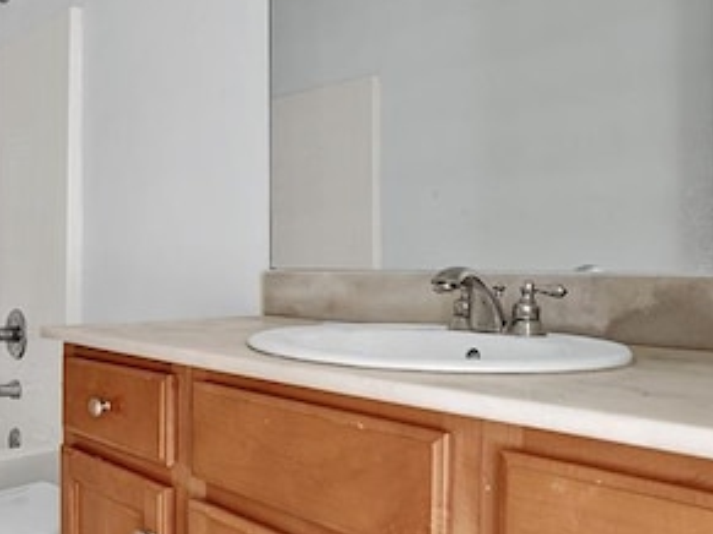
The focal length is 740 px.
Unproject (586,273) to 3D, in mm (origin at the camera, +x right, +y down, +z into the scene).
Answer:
(344, 11, 1230)

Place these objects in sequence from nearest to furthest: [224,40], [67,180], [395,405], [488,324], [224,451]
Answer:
[395,405], [224,451], [488,324], [224,40], [67,180]

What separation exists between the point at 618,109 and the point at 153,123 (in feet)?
3.85

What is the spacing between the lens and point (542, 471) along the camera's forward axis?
2.26 feet

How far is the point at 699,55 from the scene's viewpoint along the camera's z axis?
3.77ft

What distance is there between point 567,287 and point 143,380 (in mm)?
677

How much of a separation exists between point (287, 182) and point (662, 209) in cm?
74

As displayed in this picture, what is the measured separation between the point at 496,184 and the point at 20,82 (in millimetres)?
1838

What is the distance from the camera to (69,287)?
85.7 inches

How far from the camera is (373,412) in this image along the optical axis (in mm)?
817

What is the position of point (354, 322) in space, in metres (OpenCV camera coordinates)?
(-0.01, 0.11, 1.49)

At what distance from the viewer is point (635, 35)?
47.4 inches

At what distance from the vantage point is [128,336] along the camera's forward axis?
1.15 meters

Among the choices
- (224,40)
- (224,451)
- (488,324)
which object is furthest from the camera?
(224,40)

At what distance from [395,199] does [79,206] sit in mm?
1160

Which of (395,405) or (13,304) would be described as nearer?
(395,405)

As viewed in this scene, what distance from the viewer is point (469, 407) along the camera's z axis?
0.71 meters

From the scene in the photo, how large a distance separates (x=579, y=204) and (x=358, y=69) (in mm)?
543

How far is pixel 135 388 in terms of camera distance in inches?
44.0

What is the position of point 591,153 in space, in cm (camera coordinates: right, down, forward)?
(36, -18, 125)

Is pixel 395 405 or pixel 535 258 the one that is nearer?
pixel 395 405

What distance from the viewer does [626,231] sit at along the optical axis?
1204 millimetres

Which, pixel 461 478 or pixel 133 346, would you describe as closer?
pixel 461 478
